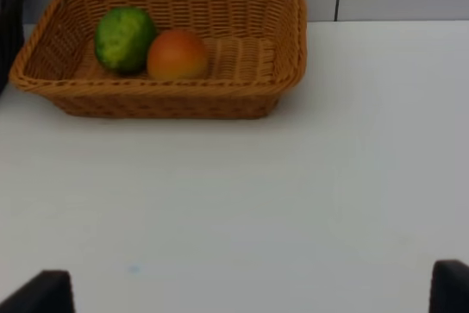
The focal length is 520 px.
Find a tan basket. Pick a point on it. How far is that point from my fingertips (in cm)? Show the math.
Where the fingertips would meet: at (253, 292), depth ≈ 12.0 cm
Tan basket: at (278, 61), depth ≈ 54.7 cm
Ahead = object depth - fingertip depth = 54.7 - 12.0 = 42.7 cm
Right of the fingertips ≈ 4.3 cm
Down from the fingertips ≈ -13.4 cm
Distance = sqrt(ahead^2 + right^2 + down^2) = sqrt(42.7^2 + 4.3^2 + (-13.4)^2) = 45.0 cm
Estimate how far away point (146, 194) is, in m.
0.474
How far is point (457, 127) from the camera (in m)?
0.493
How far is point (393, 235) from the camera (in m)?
0.419
